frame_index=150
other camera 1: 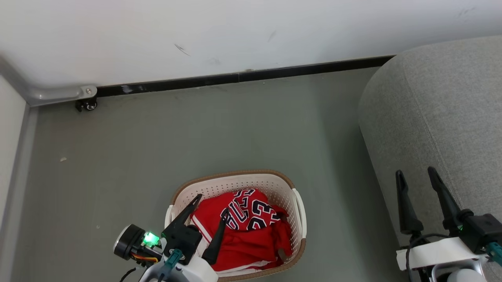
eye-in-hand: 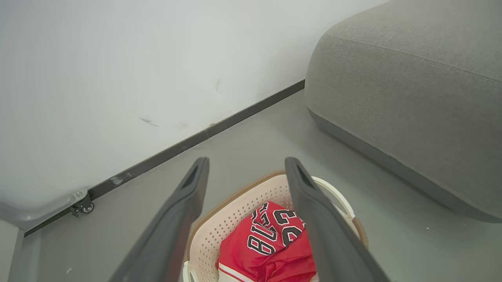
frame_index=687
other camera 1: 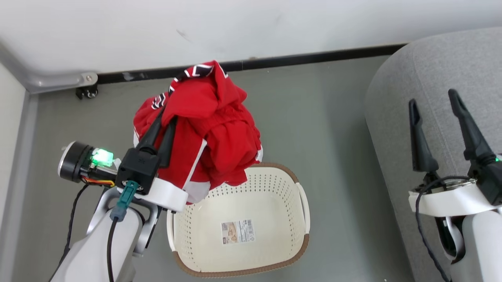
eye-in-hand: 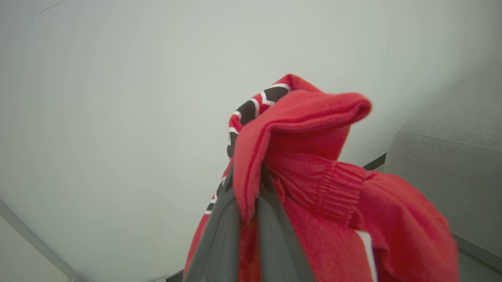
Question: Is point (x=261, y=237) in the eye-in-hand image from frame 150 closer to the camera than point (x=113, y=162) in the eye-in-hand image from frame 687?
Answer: yes

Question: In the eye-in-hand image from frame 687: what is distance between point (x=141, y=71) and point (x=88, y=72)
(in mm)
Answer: 124 mm

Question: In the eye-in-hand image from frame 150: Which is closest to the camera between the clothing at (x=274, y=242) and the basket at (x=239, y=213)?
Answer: the clothing

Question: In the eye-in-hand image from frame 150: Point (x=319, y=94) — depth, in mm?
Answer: 557 mm

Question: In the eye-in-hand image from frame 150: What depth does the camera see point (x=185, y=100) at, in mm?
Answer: 655 mm

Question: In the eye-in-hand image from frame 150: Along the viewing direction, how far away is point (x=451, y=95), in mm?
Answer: 310 mm

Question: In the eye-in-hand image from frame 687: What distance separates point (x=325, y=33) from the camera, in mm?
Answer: 610 mm

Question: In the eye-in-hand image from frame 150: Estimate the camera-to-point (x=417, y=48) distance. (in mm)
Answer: 346 mm

